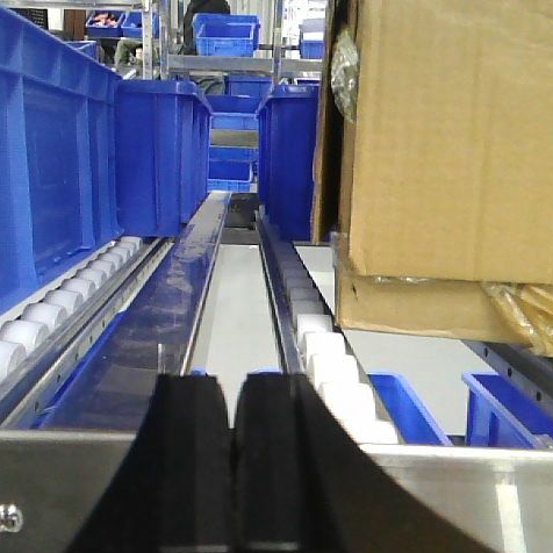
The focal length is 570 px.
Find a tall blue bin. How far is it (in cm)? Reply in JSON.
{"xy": [286, 113], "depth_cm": 62.0}
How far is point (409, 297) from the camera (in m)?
0.319
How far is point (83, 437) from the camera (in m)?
0.198
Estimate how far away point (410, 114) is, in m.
0.295
